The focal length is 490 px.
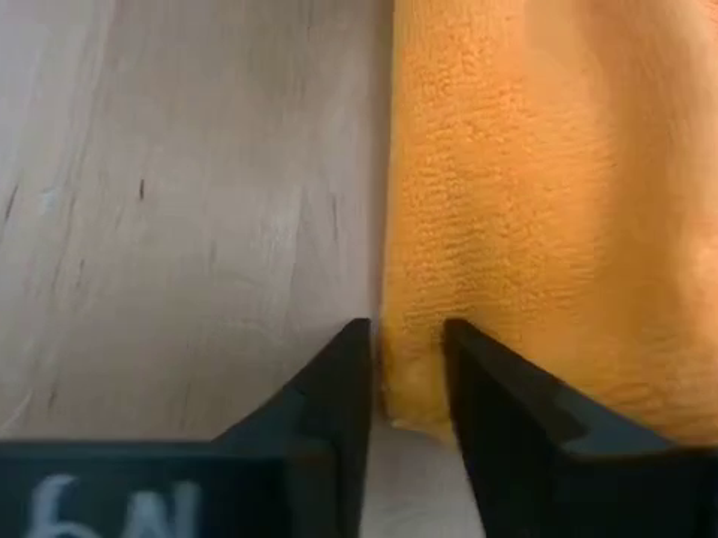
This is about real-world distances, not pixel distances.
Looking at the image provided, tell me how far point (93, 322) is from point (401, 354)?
2.39 inches

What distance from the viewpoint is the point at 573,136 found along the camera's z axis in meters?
0.109

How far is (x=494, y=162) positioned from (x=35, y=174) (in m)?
0.093

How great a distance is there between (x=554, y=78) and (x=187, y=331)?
0.097 metres

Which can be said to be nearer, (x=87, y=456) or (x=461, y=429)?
(x=87, y=456)

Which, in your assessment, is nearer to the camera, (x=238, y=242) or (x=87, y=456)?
(x=87, y=456)

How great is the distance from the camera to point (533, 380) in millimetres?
77

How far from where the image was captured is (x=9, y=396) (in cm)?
8.7

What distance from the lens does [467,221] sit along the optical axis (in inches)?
4.09

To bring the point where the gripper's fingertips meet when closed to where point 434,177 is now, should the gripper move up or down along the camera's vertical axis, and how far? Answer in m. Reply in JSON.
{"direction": "up", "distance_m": 0.038}

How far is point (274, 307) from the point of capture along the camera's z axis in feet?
0.336

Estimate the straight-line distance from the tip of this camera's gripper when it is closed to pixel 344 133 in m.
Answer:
0.051

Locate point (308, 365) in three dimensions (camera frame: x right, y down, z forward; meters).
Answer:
(-0.009, 0.016, 0.084)

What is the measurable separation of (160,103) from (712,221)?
118mm

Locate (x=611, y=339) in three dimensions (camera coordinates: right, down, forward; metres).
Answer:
(0.051, 0.015, 0.100)

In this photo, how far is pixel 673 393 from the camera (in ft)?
0.312

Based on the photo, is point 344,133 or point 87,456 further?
point 344,133

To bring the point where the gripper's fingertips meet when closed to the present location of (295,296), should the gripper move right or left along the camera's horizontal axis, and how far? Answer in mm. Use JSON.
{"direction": "left", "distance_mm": 22}

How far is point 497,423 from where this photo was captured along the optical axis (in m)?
0.078

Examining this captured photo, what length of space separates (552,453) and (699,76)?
9.5cm

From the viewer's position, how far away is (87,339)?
0.302 ft

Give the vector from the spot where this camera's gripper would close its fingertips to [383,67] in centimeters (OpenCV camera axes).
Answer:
(-0.3, -6.7, 0.8)

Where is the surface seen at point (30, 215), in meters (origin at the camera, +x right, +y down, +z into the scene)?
(-0.063, -0.010, 0.092)

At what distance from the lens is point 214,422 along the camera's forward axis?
0.316ft
